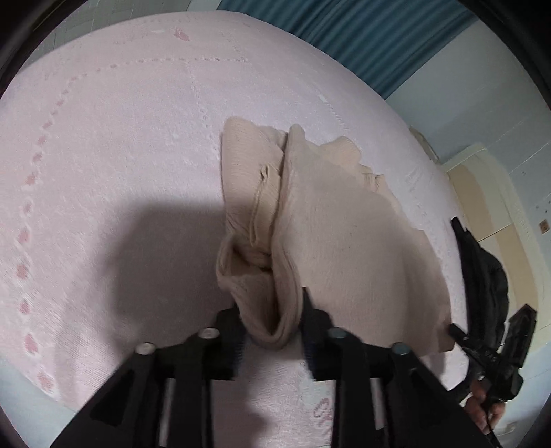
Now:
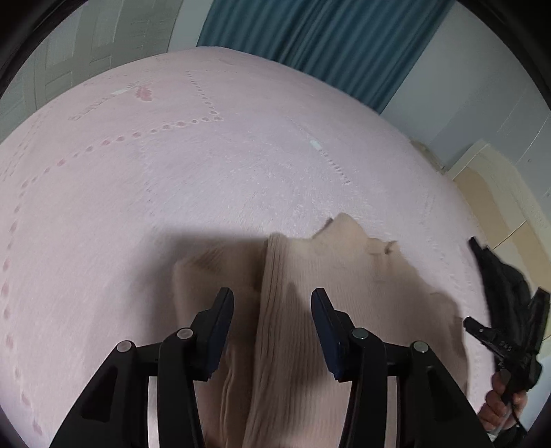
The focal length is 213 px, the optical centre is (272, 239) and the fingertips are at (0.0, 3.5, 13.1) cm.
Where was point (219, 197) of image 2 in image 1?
[250, 105]
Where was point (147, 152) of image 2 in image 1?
[192, 70]
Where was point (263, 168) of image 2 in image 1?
[282, 99]
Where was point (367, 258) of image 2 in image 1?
[359, 176]
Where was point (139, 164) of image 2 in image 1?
[187, 75]
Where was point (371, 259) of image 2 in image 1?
[362, 177]
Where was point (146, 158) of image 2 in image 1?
[191, 73]
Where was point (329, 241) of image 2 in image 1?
[330, 149]
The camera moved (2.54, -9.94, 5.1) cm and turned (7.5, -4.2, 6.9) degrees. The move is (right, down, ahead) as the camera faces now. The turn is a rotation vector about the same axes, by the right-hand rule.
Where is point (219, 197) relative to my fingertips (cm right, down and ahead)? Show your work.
Match in image 1: (250, 105)
Lens distortion: too large to triangulate
Depth ≈ 21.8 cm
Right of the camera ≈ -5.6 cm
Down from the camera ≈ -4.5 cm
Offset = (right, down, depth) - fingertips = (-5.6, -4.5, 21.8) - (0.0, 3.5, 13.1) = (-5.6, -8.0, 8.7) cm
Between the fingers? no
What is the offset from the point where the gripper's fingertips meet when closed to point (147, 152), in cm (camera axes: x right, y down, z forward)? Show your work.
Match in image 1: (192, 70)
Lens distortion: too large to triangulate
Depth ≈ 21.7 cm
Right of the camera ≈ -15.7 cm
Down from the camera ≈ -10.9 cm
Offset = (right, down, depth) - fingertips = (-15.7, -10.9, 21.7) - (0.0, 3.5, 13.1) = (-15.7, -14.4, 8.6) cm
Between the fingers? no
